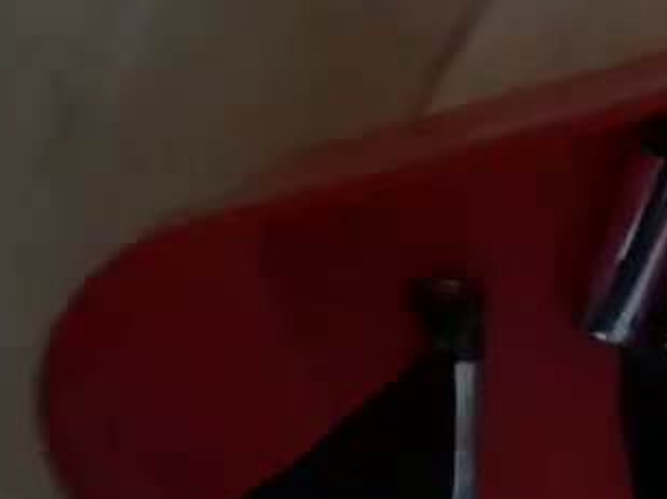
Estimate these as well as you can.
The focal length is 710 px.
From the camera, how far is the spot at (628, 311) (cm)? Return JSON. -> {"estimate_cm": 11.2}
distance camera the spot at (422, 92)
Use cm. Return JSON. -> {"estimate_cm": 12.0}
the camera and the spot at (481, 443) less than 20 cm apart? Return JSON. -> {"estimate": true}
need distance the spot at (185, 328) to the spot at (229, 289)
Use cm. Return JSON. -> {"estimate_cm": 1.1}
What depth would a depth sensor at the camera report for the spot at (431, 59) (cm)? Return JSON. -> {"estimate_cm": 11.8}
